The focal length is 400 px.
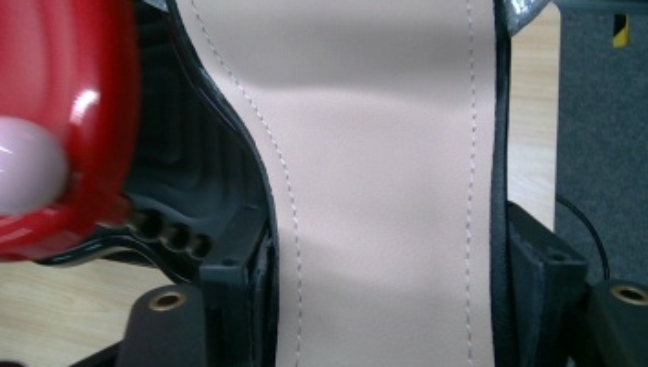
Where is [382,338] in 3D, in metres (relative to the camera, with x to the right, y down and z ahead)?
(0.011, 0.029, 0.073)

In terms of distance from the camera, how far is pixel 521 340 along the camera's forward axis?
0.229ft

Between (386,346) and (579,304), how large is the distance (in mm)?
34

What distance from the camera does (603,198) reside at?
97.0 cm

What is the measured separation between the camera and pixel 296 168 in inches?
2.93

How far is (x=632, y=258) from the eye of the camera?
91.8cm

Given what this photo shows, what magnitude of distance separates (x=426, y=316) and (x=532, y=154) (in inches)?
16.69

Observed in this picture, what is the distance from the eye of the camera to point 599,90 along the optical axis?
3.464 ft

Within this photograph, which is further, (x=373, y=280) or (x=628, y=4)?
(x=628, y=4)

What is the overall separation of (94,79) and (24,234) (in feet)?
0.198

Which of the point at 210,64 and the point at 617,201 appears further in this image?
the point at 617,201

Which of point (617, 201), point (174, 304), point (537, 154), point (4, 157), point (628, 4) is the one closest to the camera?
point (174, 304)

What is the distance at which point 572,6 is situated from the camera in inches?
45.23

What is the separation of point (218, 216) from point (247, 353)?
309 millimetres

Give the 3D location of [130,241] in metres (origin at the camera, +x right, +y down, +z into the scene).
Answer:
(-0.177, 0.054, 0.370)

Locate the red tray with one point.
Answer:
(30, 66)

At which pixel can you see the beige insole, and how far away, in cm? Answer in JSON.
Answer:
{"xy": [376, 114], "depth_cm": 7.5}

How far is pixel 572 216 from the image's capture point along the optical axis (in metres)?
0.972

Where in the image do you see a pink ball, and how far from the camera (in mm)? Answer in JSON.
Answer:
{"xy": [2, 172], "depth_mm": 119}

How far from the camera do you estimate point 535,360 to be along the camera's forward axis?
0.067 meters
